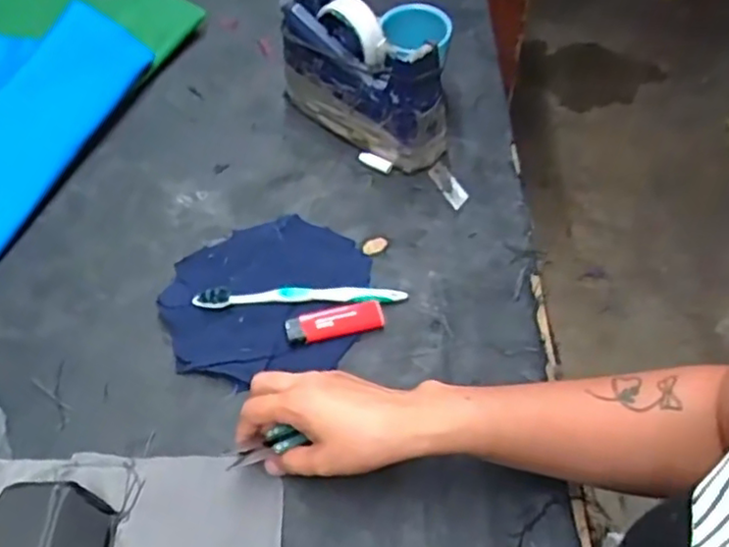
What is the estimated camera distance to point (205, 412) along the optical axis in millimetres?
503

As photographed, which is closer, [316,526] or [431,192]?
[316,526]

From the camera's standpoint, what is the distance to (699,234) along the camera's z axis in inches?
68.14

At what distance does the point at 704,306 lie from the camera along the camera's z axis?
1.57 metres

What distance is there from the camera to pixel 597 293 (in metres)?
1.60

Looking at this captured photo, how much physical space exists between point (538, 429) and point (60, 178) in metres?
0.54

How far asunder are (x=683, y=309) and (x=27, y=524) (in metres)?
1.50

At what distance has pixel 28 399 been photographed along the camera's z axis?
0.51 meters

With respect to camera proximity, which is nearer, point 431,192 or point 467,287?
point 467,287

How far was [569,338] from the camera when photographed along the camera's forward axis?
1.57 metres

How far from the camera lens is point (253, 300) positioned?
55.3cm

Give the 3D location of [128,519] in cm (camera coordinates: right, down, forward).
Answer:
(-16.1, 16.8, 43.7)

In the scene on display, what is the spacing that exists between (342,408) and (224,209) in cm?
28.8

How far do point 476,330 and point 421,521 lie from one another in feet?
0.53

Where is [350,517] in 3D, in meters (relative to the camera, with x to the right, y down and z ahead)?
(-0.010, 0.165, 0.452)

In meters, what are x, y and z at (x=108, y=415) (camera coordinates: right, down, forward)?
(-0.202, 0.112, 0.504)

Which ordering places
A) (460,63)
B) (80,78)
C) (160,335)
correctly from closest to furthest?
(160,335)
(80,78)
(460,63)

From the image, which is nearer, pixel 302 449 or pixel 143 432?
pixel 302 449

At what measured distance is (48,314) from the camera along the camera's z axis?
56.4cm

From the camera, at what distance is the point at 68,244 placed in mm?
612

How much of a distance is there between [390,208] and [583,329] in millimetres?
1064

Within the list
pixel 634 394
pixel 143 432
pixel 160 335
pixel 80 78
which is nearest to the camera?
pixel 634 394

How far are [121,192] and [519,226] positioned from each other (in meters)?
0.39
